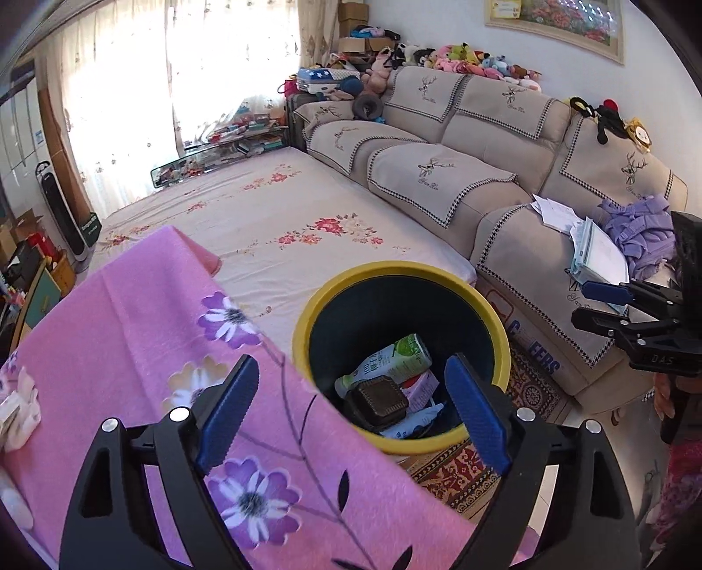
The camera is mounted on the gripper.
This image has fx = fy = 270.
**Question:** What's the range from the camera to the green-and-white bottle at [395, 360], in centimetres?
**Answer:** 36.4 centimetres

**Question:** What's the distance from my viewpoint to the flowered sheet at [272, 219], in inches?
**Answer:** 50.3 inches

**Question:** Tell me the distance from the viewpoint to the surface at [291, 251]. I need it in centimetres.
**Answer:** 109.7 centimetres

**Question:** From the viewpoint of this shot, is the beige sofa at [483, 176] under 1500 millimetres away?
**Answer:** yes

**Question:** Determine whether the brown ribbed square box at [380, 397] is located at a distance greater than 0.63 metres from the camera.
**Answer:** no

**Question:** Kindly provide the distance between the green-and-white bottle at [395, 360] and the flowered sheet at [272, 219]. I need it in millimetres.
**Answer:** 1106 millimetres

